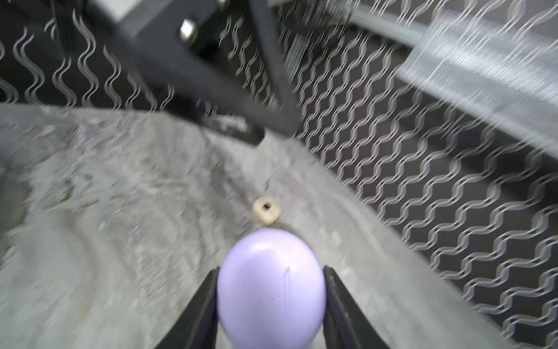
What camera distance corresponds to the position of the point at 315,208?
0.464 m

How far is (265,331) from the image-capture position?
0.241ft

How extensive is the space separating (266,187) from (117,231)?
276 mm

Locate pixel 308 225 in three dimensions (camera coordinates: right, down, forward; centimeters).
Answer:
(8.3, 11.1, 41.2)

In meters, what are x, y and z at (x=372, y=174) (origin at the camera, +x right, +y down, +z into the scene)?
(0.323, 0.016, 0.605)

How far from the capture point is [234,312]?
0.246ft

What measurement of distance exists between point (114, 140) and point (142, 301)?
0.938ft

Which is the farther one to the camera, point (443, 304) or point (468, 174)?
point (468, 174)

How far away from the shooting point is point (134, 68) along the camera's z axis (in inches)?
2.81

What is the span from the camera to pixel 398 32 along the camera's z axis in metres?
0.508

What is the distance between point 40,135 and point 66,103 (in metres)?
0.163

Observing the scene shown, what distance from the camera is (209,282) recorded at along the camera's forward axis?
83mm

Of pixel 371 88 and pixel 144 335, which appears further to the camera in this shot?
pixel 371 88

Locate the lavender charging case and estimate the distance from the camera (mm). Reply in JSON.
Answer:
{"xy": [272, 290], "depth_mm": 77}

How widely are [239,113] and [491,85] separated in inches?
18.77

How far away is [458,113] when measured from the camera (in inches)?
18.09

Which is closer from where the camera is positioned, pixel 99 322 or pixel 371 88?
pixel 99 322

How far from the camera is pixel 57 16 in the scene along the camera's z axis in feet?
0.263
